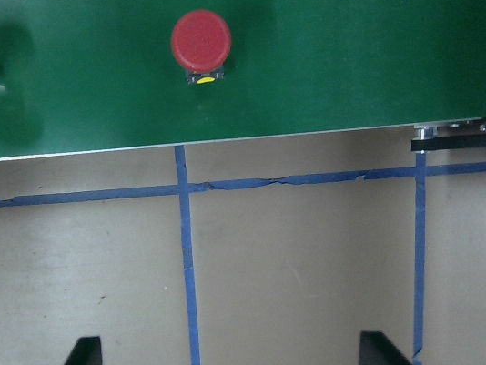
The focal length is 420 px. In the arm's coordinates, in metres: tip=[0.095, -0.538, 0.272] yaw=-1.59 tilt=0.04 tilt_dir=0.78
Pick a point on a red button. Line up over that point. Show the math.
Red button: pixel (201, 35)
Spot straight below the gripper: (216, 222)
Gap right in the picture ≈ -0.009 m
Gap up in the picture ≈ 0.154 m
Picture right, in the arm's axes = (cos(yaw), sin(yaw)) = (cos(-1.59), sin(-1.59)) = (-0.019, -1.000)
Picture up, in the arm's axes = (-sin(yaw), cos(yaw)) = (1.000, -0.019)
Move = gap right × picture right + gap up × picture up = -0.009 × (-0.019, -1.000) + 0.154 × (1.000, -0.019) = (0.154, 0.006) m
Goal = tip + move = (0.095, -0.538) + (0.154, 0.006) = (0.249, -0.532) m
Length of the move = √(0.154² + 0.006²) = 0.154 m
Lined up already (within 0.02 m)? 0.154 ≥ 0.02, so no
